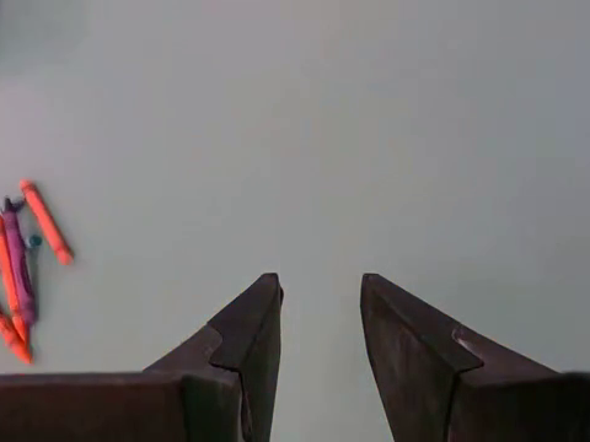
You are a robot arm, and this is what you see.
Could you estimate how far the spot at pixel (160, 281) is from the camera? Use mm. The spot at pixel (160, 281) lies at roughly 245 millimeters from the camera.
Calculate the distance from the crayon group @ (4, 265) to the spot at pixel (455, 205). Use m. The spot at pixel (455, 205) lies at a distance from the crayon group @ (4, 265) of about 0.294 meters.
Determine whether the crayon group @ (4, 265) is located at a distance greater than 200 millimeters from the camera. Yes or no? Yes
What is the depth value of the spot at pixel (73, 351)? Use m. The spot at pixel (73, 351) has a depth from the camera of 0.256 meters.
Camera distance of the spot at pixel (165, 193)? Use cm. The z-distance from the camera to the spot at pixel (165, 193) is 25.6 centimeters.
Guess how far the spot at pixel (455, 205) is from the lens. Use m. The spot at pixel (455, 205) lies at roughly 0.199 meters from the camera.
